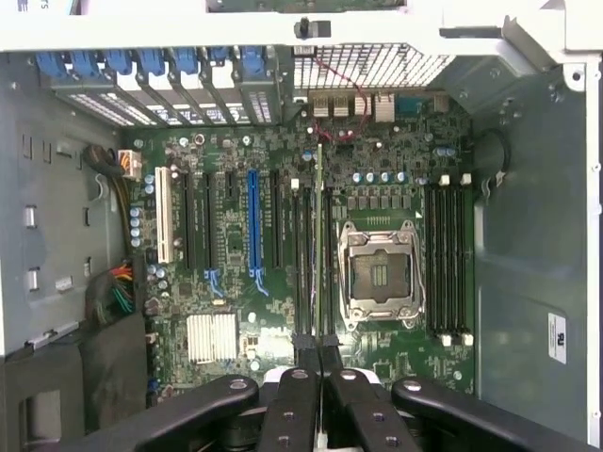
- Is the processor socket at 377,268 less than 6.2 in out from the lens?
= No
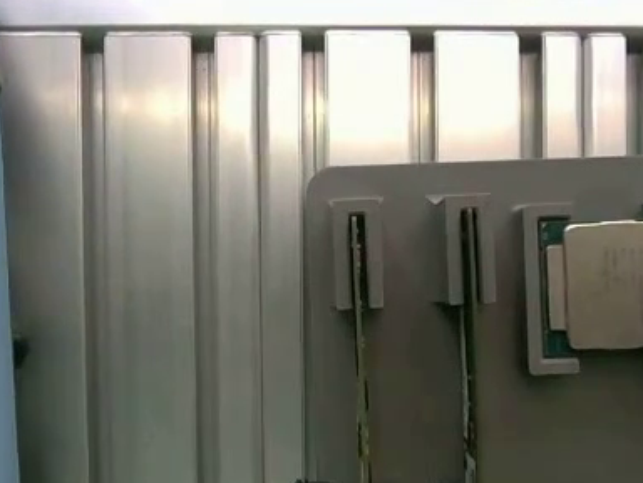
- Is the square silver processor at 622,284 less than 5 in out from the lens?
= No
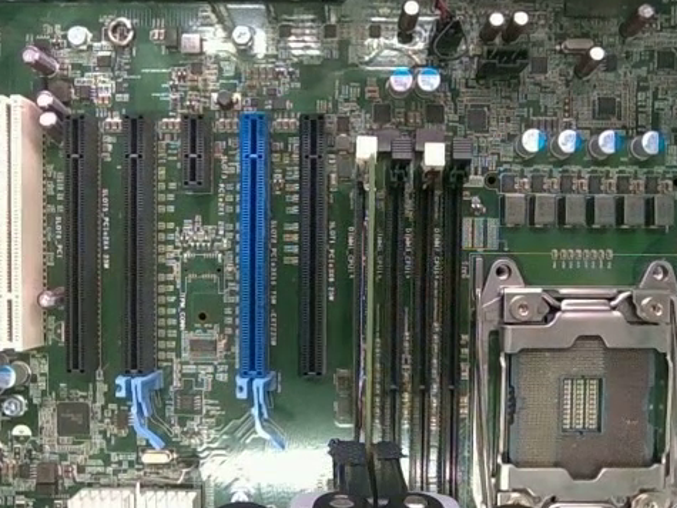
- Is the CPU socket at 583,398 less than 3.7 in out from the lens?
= No
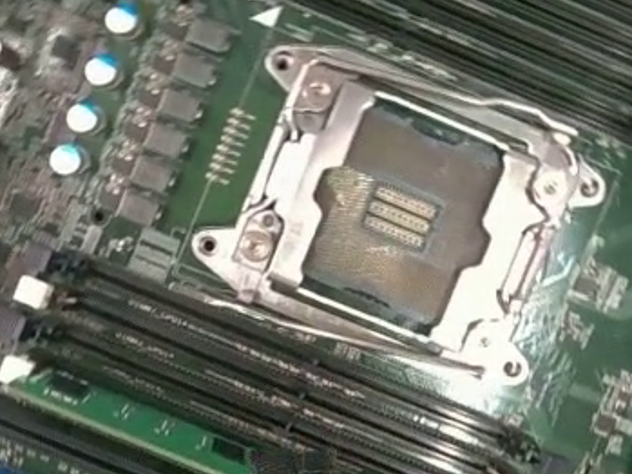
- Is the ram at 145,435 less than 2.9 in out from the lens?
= No
